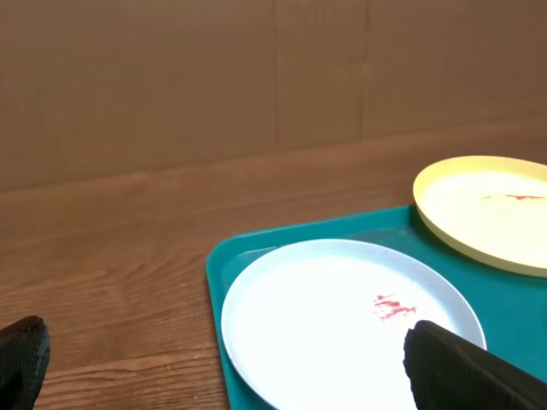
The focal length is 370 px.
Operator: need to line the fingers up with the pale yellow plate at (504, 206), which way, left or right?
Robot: right
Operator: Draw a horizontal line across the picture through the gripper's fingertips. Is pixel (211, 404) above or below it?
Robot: below
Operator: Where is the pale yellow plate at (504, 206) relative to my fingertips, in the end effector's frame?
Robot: right: 29.6 cm, down: 10.2 cm and forward: 28.4 cm
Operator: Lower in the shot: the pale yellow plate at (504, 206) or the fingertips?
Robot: the fingertips
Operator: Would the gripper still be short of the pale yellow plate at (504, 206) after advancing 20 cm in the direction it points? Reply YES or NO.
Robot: YES
